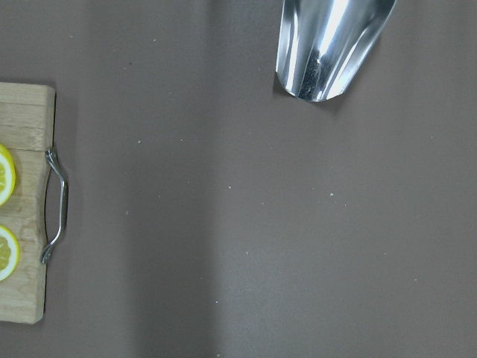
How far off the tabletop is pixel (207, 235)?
It's 0 mm up.
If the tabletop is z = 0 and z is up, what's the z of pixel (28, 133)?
Its height is 17 mm.
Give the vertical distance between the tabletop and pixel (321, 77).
It's 15 mm up.
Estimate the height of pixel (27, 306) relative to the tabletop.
Its height is 16 mm.
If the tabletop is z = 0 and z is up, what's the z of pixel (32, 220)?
It's 17 mm up.
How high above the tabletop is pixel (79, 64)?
Its height is 0 mm.
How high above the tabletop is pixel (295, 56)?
It's 19 mm up.
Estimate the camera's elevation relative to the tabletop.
It's 350 mm up.
